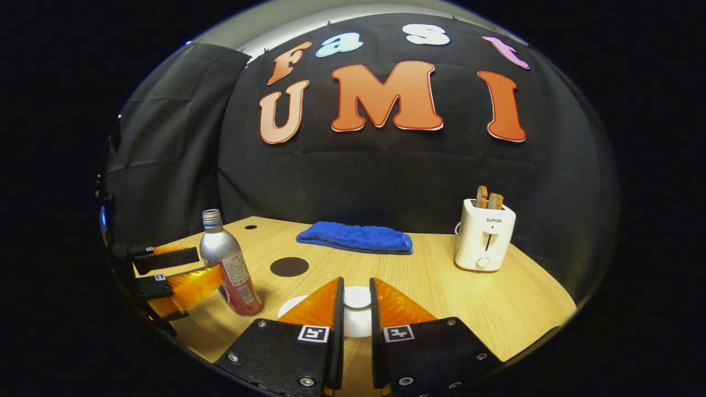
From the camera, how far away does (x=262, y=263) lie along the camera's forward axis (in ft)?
1.282

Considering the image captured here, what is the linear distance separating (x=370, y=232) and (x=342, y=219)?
14.0 centimetres

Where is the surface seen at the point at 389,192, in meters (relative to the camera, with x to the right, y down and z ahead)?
(0.116, -0.040, 0.586)

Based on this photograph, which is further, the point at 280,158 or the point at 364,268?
the point at 280,158

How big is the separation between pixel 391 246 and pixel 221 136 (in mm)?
1126

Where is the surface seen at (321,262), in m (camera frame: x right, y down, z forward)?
(-0.085, 0.173, 0.427)

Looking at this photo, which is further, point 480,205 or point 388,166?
point 388,166

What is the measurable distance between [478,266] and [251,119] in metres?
1.124

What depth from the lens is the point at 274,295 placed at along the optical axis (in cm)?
27.2

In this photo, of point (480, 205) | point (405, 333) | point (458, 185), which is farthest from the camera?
point (458, 185)

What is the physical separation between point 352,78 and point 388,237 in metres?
0.655

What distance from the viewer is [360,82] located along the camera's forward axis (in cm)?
49.2

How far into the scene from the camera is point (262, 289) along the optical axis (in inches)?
11.30

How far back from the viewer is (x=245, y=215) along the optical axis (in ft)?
2.764

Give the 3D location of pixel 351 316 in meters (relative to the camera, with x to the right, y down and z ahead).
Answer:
(-0.002, 0.090, 0.100)

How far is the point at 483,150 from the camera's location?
0.414 m

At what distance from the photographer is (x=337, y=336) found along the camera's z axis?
0.069m

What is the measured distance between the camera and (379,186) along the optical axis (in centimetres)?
59.0

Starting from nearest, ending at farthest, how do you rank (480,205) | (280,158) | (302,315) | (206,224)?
(302,315)
(206,224)
(480,205)
(280,158)

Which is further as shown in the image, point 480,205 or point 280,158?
point 280,158

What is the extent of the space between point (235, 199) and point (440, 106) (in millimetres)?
1068

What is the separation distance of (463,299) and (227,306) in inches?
17.36

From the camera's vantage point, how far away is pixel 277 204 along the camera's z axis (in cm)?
74.7
